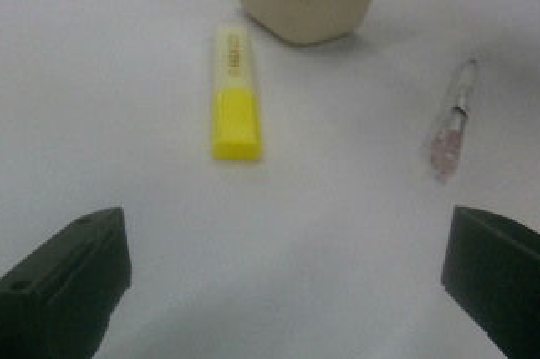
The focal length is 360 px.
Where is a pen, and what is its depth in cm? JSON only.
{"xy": [448, 137], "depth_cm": 20.5}
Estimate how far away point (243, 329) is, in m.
0.13
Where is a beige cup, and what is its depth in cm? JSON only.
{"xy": [308, 20], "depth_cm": 24.1}
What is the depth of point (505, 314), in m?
0.07
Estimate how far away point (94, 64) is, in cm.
21.7
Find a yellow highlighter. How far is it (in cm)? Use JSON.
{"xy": [236, 131], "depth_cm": 17.7}
